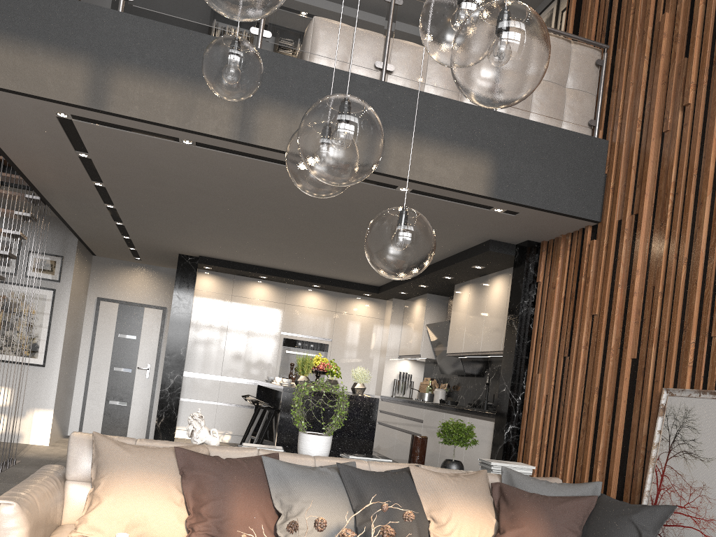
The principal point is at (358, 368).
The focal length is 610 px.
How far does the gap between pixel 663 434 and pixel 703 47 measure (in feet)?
7.67

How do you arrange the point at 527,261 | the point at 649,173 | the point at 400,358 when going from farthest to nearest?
the point at 400,358
the point at 527,261
the point at 649,173

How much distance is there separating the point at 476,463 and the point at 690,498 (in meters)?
2.44

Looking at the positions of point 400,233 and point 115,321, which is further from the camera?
point 115,321

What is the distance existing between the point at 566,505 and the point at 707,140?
2.27 meters

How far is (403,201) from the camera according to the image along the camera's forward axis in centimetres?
455

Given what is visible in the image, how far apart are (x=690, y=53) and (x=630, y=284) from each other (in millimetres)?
1427

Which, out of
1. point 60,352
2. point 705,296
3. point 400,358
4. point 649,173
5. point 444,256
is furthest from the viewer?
point 400,358

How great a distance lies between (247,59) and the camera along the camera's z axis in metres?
1.82

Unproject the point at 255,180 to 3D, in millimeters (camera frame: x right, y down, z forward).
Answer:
(-754, -1384, 4502)

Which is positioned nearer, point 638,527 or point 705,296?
point 638,527

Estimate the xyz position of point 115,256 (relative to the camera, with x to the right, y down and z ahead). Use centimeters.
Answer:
(-349, -160, 882)

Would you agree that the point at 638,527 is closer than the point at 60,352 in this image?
Yes

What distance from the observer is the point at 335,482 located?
3.24 metres

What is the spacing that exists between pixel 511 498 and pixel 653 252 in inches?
72.1

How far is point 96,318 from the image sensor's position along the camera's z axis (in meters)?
8.94

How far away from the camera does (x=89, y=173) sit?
16.0 feet

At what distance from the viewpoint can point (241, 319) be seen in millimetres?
8456

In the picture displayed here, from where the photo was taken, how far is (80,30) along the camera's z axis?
11.6 ft

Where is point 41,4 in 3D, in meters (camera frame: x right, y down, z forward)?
(-1.80, -2.07, 3.49)

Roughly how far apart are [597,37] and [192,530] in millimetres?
4692

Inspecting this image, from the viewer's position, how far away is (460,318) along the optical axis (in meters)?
6.81

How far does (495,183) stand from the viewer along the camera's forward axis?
4.23 meters
